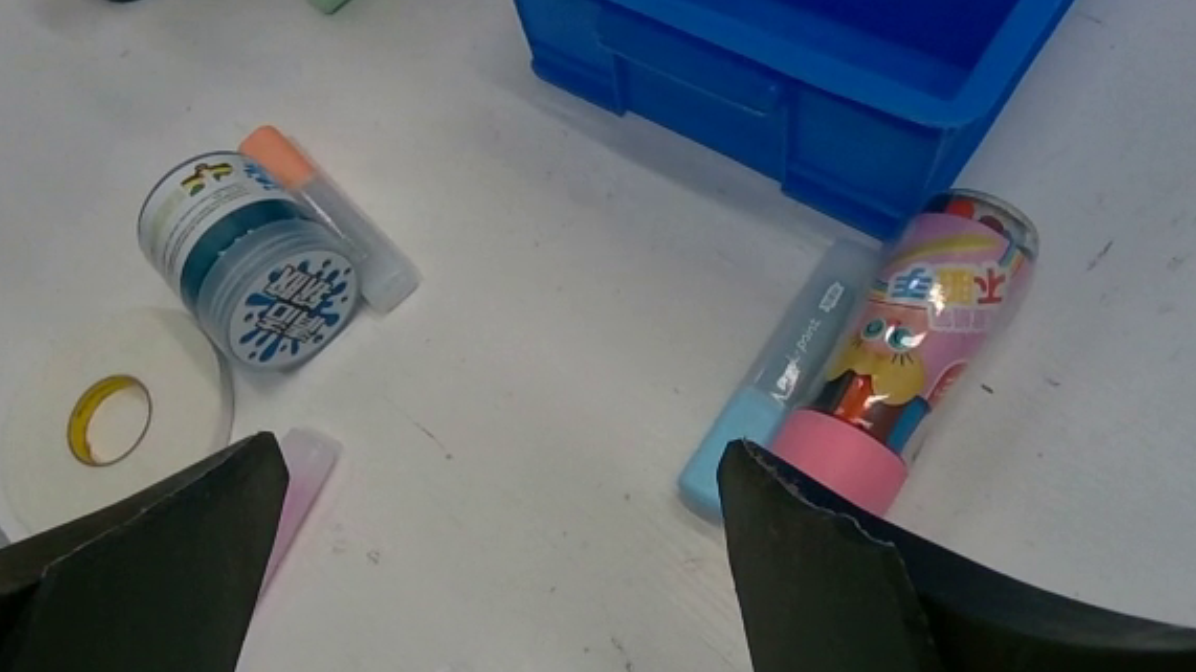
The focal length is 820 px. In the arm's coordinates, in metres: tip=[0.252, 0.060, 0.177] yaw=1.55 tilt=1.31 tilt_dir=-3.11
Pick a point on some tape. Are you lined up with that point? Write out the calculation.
Tape: at (126, 402)
Where the gripper would land if lowered vertically: (603, 591)
Error right in the image ≈ -0.211 m
Error up in the image ≈ 0.086 m
Image right, in the arm's axes = (cos(yaw), sin(yaw)) = (cos(1.55), sin(1.55)) = (0.021, 1.000)
Image up, in the arm's axes = (-sin(yaw), cos(yaw)) = (-1.000, 0.021)
Move = error right × image right + error up × image up = -0.211 × (0.021, 1.000) + 0.086 × (-1.000, 0.021) = (-0.090, -0.209) m
Target = tip + move = (0.252, 0.060) + (-0.090, -0.209) = (0.162, -0.149) m
Length of the move = √((-0.090)² + (-0.209)²) = 0.228 m
Lined up (within 0.02 m)? 0.228 ≥ 0.02, so no
